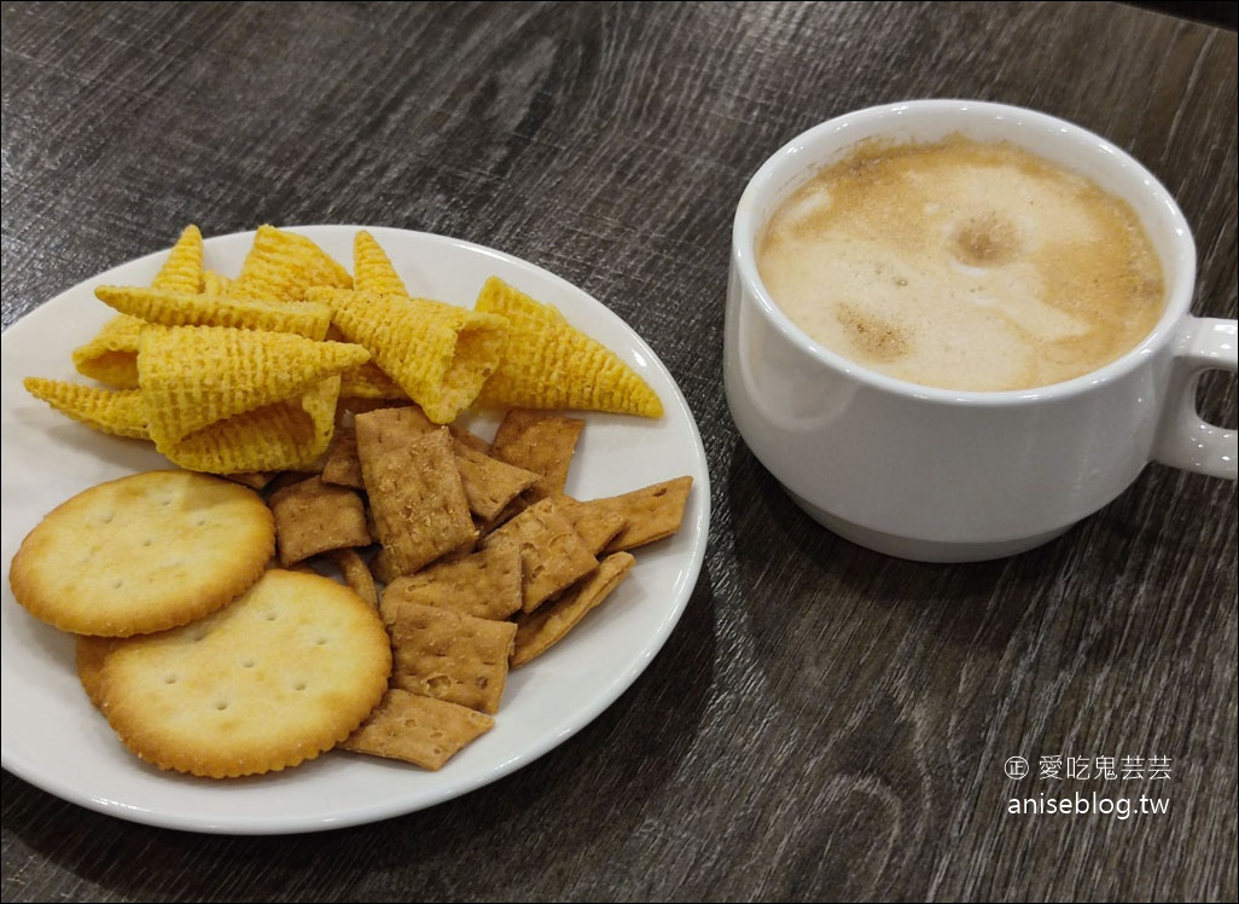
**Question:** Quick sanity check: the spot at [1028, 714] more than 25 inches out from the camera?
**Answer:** No

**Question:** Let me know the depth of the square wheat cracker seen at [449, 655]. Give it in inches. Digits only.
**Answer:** 12

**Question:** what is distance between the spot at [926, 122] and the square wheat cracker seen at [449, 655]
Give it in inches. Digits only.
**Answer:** 5

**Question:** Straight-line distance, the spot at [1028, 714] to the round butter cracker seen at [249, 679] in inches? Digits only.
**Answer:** 5

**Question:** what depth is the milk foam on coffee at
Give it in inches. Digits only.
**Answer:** 13

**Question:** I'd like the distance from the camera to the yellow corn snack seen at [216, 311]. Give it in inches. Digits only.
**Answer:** 13

